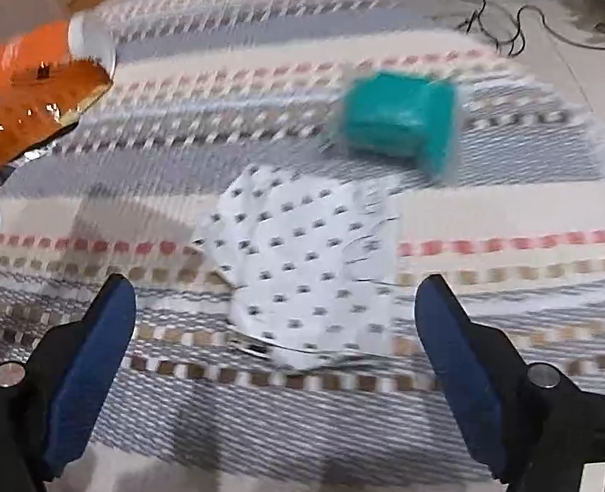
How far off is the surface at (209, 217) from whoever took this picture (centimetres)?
21.6 centimetres.
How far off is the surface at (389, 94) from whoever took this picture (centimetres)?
19.9 centimetres.
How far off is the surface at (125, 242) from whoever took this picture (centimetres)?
21.6 centimetres.
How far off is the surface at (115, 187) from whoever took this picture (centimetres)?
23.8 centimetres.
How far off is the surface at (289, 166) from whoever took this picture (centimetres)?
22.4 centimetres.
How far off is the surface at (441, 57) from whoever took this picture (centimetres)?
24.6 centimetres.
